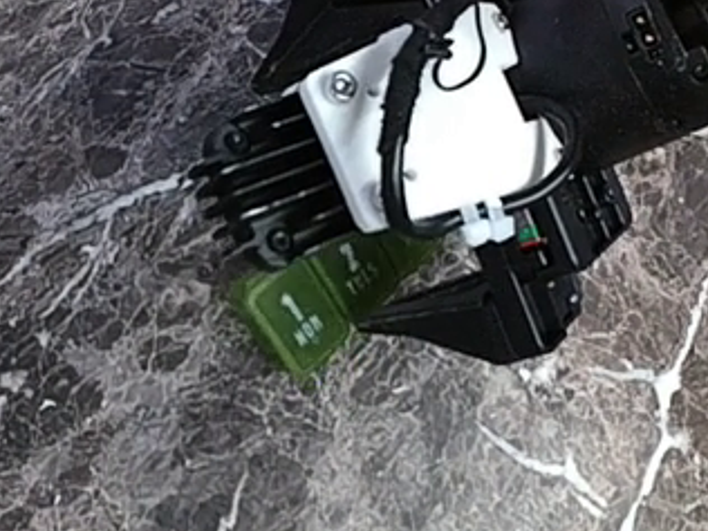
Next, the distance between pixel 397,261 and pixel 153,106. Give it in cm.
12.4 cm.
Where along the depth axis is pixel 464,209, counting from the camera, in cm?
17.0 cm.
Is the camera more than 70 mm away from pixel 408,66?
Yes.
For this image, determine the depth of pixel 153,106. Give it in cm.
31.6 cm.
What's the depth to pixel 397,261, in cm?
29.2 cm.
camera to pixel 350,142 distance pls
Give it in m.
0.159 m.
